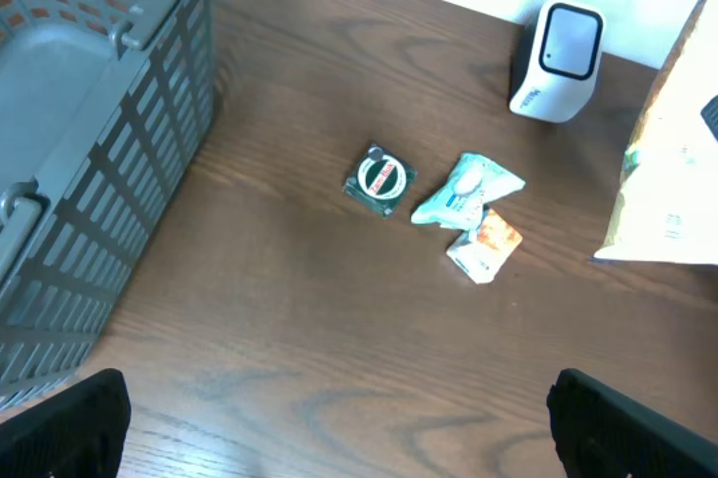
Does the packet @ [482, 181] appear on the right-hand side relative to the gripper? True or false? True
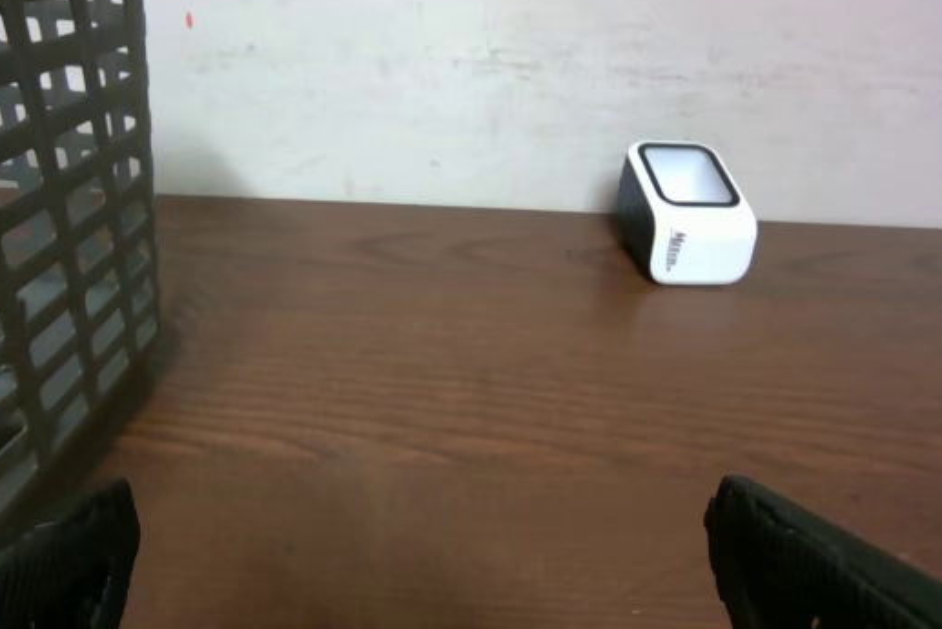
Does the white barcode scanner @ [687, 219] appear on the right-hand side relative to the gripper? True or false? True
